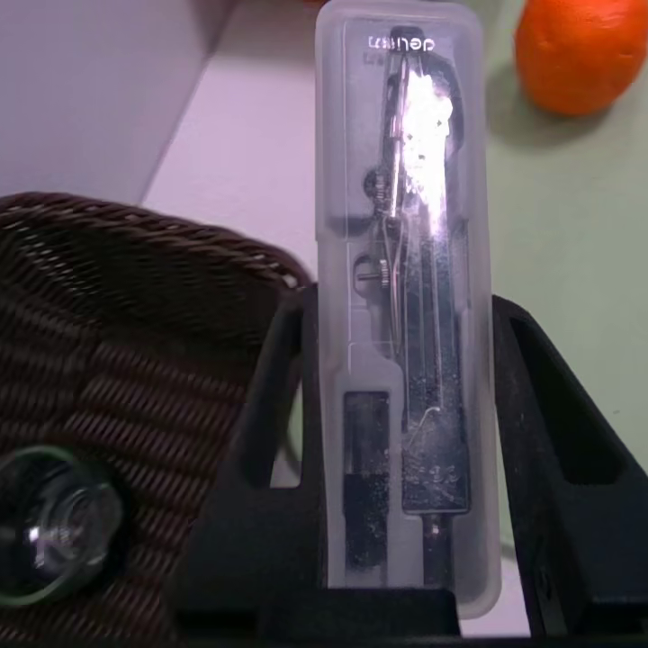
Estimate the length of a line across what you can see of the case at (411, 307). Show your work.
Real span ≈ 4.4 cm
Endpoints: (319, 311), (491, 305)
Span in the image = √((491 - 319)² + (311 - 305)²) = 172 px
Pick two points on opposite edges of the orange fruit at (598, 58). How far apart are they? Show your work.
Real span ≈ 6.8 cm
Endpoints: (515, 58), (645, 58)
Span in the image = 645 - 515 = 130 px
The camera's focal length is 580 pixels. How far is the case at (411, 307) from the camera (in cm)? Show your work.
Depth = focal length × real span / span in the image = 580 × 4.4 / 172 = 14.8 cm
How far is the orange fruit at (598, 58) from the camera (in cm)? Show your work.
Depth = focal length × real span / span in the image = 580 × 6.8 / 130 = 30.3 cm
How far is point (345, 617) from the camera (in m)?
0.079
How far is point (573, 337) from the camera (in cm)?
31.7
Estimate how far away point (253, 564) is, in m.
0.091
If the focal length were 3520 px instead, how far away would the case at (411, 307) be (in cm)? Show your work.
Depth = focal length × real span / span in the image = 3520 × 4.4 / 172 = 90.0 cm
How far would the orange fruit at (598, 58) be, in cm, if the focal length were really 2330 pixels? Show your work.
Depth = focal length × real span / span in the image = 2330 × 6.8 / 130 = 121.9 cm
